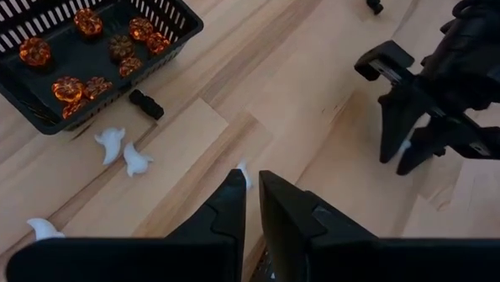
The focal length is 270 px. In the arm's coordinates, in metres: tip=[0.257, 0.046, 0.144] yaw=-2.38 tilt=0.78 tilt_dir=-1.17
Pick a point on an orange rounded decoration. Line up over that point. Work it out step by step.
Orange rounded decoration: pixel (35, 52)
Spot straight below the gripper: (190, 217)
Gap right in the picture: about -0.145 m
Gap up in the picture: about 0.131 m
Picture right, in the arm's axes = (cos(yaw), sin(yaw)) = (cos(-2.38), sin(-2.38)) = (-0.724, -0.690)
Picture up, in the arm's axes = (-sin(yaw), cos(yaw)) = (0.690, -0.724)
Move = gap right * picture right + gap up * picture up = -0.145 * (-0.724, -0.690) + 0.131 * (0.690, -0.724) = (0.195, 0.005) m
Target = tip + move = (0.257, 0.046) + (0.195, 0.005) = (0.452, 0.051) m
Length of the move = sqrt(0.195^2 + 0.005^2) = 0.195 m
Lined up to begin with (within 0.02 m)? 0.195 >= 0.02, so no
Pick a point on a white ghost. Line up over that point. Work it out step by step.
White ghost: pixel (110, 138)
Spot straight below the gripper: (190, 217)
Gap right in the picture: about -0.074 m
Gap up in the picture: about 0.063 m
Picture right, in the arm's axes = (cos(yaw), sin(yaw)) = (cos(-2.38), sin(-2.38)) = (-0.724, -0.690)
Picture up, in the arm's axes = (-sin(yaw), cos(yaw)) = (0.690, -0.724)
Move = gap right * picture right + gap up * picture up = -0.074 * (-0.724, -0.690) + 0.063 * (0.690, -0.724) = (0.097, 0.005) m
Target = tip + move = (0.257, 0.046) + (0.097, 0.005) = (0.354, 0.051) m
Length of the move = sqrt(0.097^2 + 0.005^2) = 0.097 m
Lined up to begin with (within 0.02 m)? 0.097 >= 0.02, so no
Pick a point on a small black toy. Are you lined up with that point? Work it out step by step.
Small black toy: pixel (142, 100)
Spot straight below the gripper: (190, 217)
Gap right in the picture: about -0.053 m
Gap up in the picture: about 0.100 m
Picture right, in the arm's axes = (cos(yaw), sin(yaw)) = (cos(-2.38), sin(-2.38)) = (-0.724, -0.690)
Picture up, in the arm's axes = (-sin(yaw), cos(yaw)) = (0.690, -0.724)
Move = gap right * picture right + gap up * picture up = -0.053 * (-0.724, -0.690) + 0.100 * (0.690, -0.724) = (0.107, -0.036) m
Target = tip + move = (0.257, 0.046) + (0.107, -0.036) = (0.364, 0.010) m
Length of the move = sqrt(0.107^2 + (-0.036)^2) = 0.113 m
Lined up (within 0.02 m)? 0.113 >= 0.02, so no
